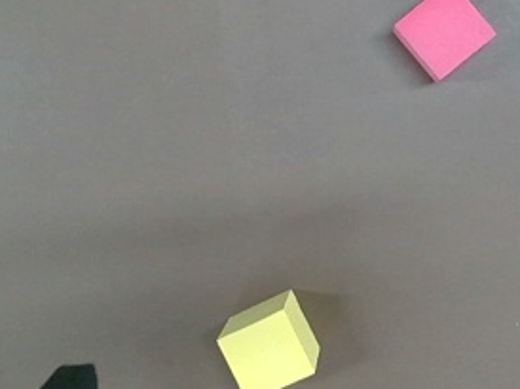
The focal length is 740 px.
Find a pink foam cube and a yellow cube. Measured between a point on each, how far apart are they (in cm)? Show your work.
Pink foam cube: pixel (443, 33), depth ≈ 59.2 cm
Yellow cube: pixel (270, 346), depth ≈ 60.1 cm
Difference in the image plane ≈ 29.1 cm
Depth difference = 60.1 − 59.2 = 0.9 cm
Distance = √(difference in the image plane² + depth difference²) = √(29.1² + 0.9²) = 29.1 cm
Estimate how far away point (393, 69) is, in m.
0.652
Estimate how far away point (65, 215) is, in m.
0.665
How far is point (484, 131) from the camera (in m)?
0.651
